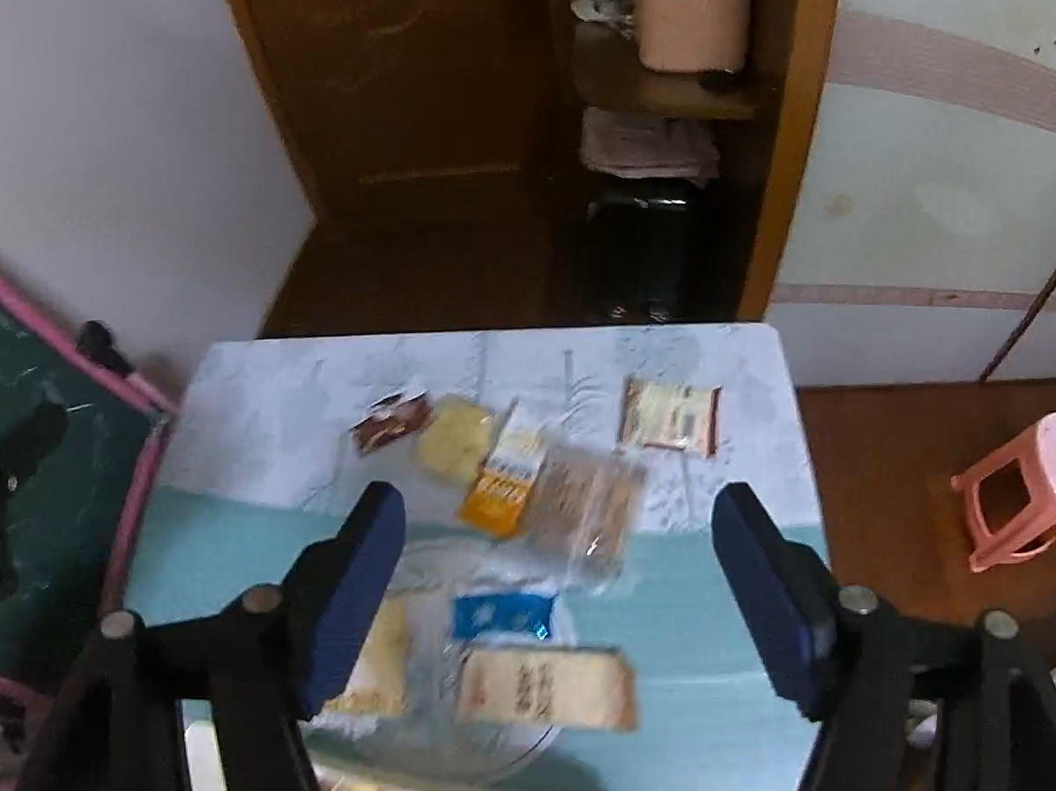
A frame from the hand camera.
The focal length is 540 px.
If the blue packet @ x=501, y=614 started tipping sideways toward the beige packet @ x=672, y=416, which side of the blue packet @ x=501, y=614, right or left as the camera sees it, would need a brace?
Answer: right
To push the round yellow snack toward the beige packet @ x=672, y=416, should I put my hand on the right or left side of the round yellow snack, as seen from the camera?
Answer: left
